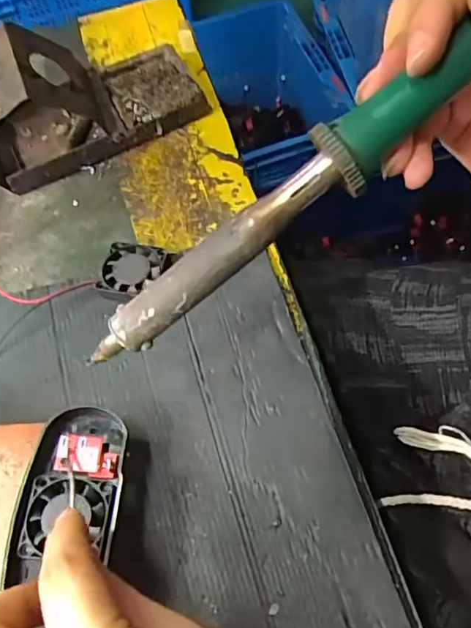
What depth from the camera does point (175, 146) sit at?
42.8 cm

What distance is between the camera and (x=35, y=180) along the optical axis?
1.347 ft

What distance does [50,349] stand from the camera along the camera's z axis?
0.348 meters

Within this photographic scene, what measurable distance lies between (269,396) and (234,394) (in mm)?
21

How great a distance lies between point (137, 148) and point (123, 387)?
0.197m

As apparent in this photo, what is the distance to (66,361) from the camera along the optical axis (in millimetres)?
343

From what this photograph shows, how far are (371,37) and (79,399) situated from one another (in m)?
0.884

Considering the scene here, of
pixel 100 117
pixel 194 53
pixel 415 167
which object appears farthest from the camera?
pixel 194 53

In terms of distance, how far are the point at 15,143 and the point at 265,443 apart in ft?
1.011

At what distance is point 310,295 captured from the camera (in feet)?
1.341

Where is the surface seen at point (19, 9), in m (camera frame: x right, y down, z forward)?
(-0.525, -0.737, 1.422)

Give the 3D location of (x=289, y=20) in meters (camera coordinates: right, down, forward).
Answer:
(0.108, -0.564, 1.096)

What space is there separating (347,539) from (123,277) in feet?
0.701

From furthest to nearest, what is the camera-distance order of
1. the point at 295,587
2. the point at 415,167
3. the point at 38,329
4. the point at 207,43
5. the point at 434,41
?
the point at 207,43, the point at 38,329, the point at 295,587, the point at 415,167, the point at 434,41

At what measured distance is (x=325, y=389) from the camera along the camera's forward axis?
320 mm

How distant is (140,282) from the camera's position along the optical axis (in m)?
0.358

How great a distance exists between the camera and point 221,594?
0.879 feet

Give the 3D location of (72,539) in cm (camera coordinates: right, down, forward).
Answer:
(-6.4, 8.9, 20.8)

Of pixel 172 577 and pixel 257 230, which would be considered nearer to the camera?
pixel 257 230

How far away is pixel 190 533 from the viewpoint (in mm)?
285

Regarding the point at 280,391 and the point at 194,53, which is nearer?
the point at 280,391

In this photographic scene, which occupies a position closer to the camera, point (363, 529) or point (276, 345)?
point (363, 529)

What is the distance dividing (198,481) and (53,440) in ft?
0.270
